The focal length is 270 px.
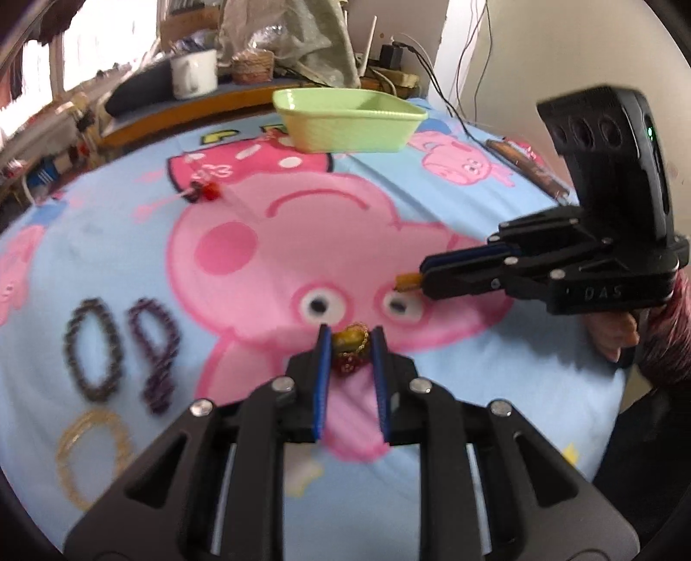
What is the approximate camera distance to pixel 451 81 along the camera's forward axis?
1.711ft

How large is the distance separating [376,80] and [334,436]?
65.3 cm

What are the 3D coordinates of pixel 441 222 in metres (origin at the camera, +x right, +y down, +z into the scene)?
(0.075, -0.041, 0.206)

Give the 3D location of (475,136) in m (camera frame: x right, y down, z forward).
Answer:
(0.234, -0.255, 0.411)

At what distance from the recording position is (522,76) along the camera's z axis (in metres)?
0.399

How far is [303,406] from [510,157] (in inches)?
18.08

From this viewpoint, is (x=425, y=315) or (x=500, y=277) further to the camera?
(x=425, y=315)

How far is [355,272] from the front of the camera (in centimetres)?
16.1

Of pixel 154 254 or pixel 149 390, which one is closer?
pixel 149 390

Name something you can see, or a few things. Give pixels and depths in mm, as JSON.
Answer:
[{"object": "red earring", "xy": [205, 189], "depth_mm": 191}, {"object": "amber earring", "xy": [406, 281], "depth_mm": 147}, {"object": "white mug", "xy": [194, 73], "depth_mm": 288}, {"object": "green tray", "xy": [346, 123], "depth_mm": 239}, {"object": "pig-print blanket", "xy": [302, 225], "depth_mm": 183}]

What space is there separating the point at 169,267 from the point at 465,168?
0.325 meters

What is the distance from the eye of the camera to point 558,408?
112 millimetres

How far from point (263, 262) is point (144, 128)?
381 millimetres

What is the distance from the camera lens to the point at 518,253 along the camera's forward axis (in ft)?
0.413

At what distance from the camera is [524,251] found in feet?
0.473

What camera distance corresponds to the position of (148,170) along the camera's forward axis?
229 millimetres

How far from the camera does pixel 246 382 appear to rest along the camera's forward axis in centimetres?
11.0

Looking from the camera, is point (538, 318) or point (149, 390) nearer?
point (149, 390)
